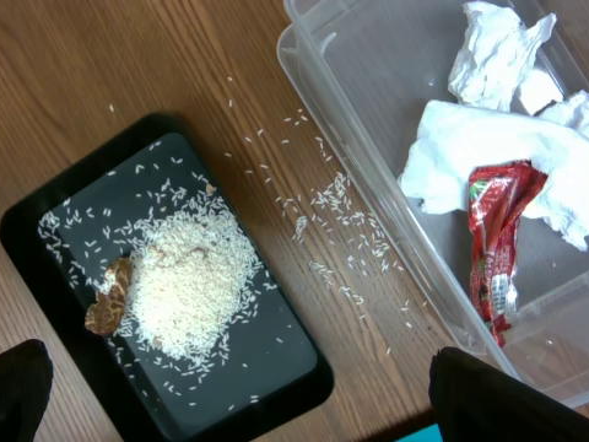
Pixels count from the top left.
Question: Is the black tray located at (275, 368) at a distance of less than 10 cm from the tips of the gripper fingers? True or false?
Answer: false

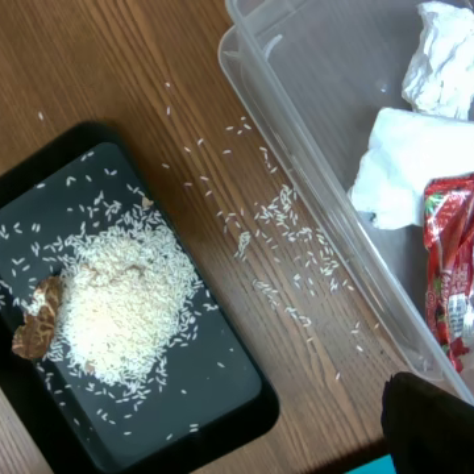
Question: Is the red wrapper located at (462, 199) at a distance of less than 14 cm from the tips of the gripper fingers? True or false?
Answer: false

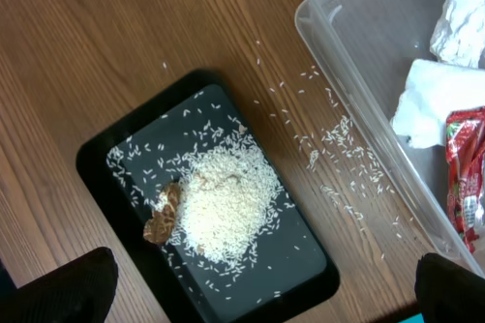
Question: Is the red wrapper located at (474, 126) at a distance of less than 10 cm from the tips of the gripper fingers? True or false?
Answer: false

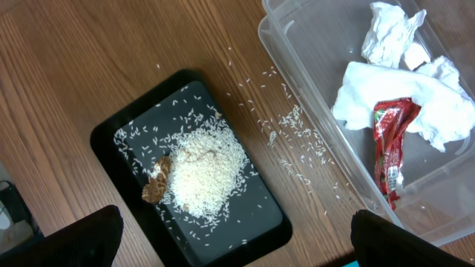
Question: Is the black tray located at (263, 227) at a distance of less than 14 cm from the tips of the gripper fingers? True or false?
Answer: false

